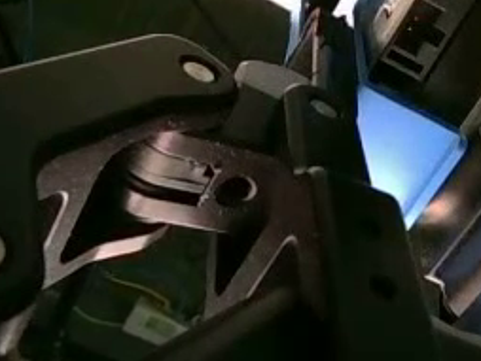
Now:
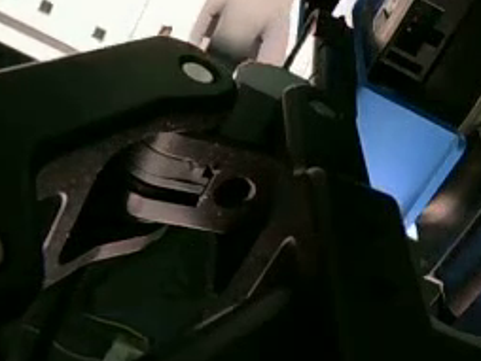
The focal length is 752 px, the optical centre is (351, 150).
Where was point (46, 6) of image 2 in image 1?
out of view
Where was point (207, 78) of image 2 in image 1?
on the gripper
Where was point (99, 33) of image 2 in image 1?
out of view
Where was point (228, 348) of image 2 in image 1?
on the gripper
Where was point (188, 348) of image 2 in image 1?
on the gripper
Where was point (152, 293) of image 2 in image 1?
[177, 254]
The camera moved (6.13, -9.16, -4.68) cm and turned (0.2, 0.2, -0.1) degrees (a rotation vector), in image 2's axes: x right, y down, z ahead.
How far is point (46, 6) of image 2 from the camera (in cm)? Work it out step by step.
Same point in image 1: out of view, so can't triangulate
Depth by eye ≈ 52.2 cm
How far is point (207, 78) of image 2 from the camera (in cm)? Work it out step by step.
Same point in image 1: it moves with the camera, so can't triangulate
Depth by eye ≈ 10.8 cm
